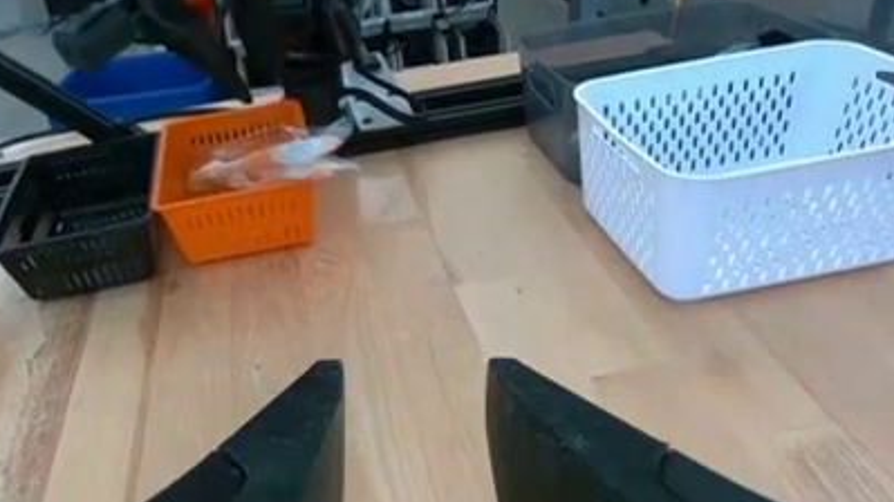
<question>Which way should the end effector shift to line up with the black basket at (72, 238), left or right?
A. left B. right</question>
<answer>A</answer>
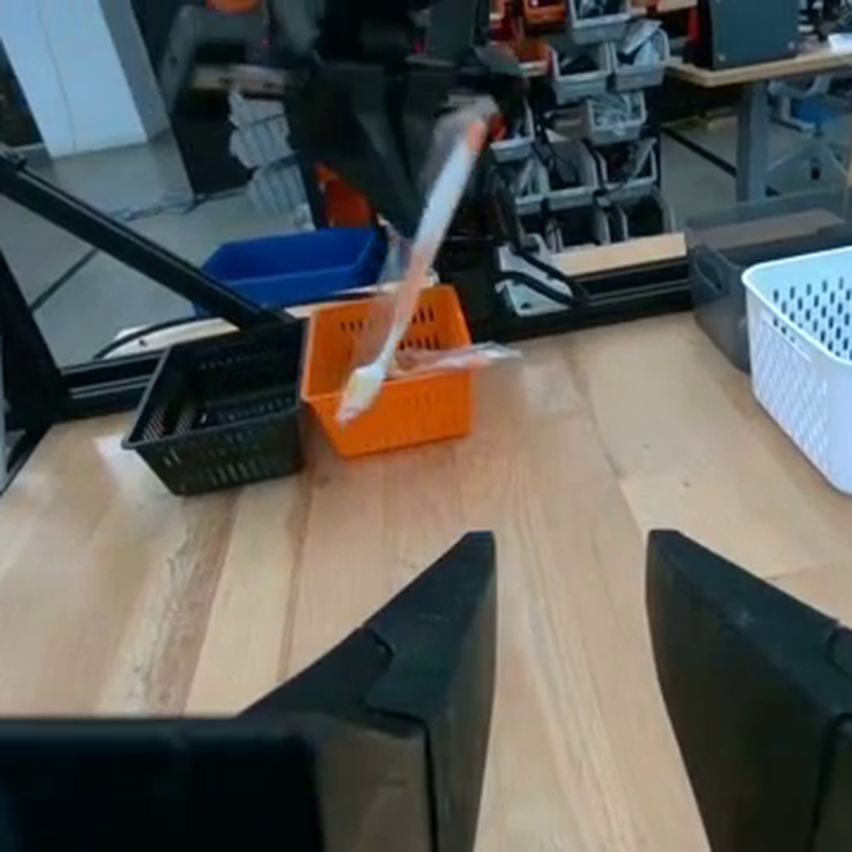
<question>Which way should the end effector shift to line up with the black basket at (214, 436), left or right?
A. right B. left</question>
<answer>B</answer>
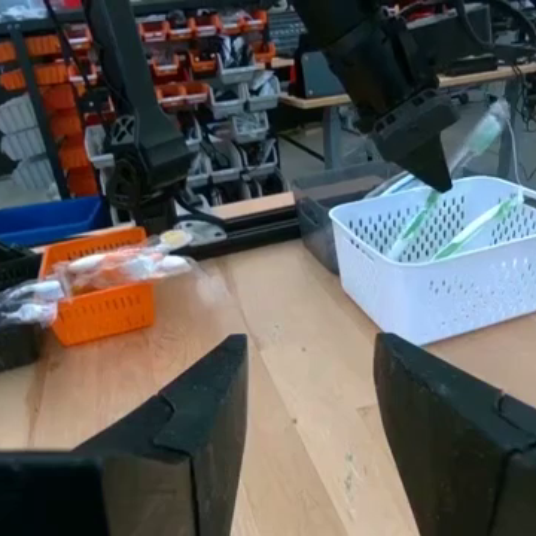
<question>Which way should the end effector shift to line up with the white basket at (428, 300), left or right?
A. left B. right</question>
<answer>B</answer>
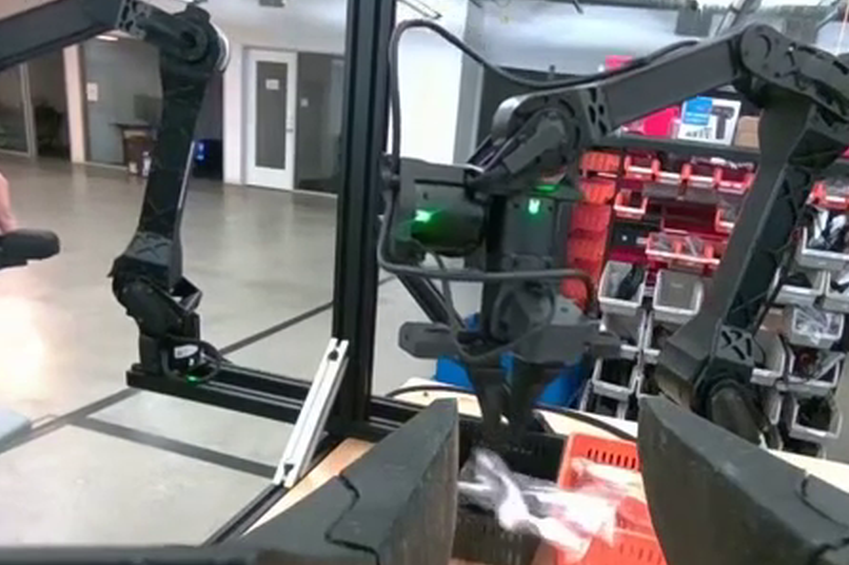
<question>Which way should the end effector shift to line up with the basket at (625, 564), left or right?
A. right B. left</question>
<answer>A</answer>
